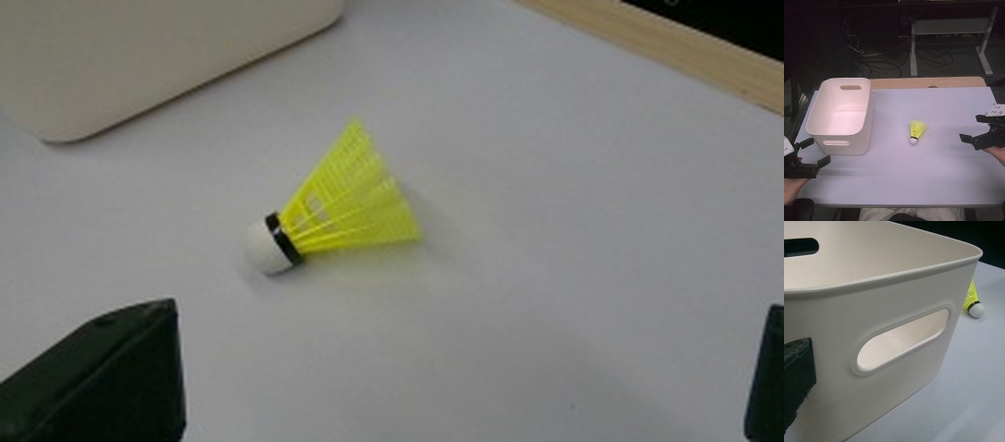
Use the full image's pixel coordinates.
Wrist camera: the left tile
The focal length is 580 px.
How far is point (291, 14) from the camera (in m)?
0.40
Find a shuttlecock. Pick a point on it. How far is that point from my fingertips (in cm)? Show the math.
Where the fingertips would meet: at (451, 307), depth ≈ 11.2 cm
Shuttlecock: at (333, 217), depth ≈ 26.3 cm
Forward = object depth − fingertip depth = 26.3 − 11.2 = 15.1 cm
Right of the fingertips ≈ -4.1 cm
Down from the fingertips ≈ -3.2 cm
Distance = √(forward² + right² + down²) = √(15.1² + (-4.1)² + (-3.2)²) = 16.0 cm
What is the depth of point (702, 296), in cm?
26.2
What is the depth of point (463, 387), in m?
0.24
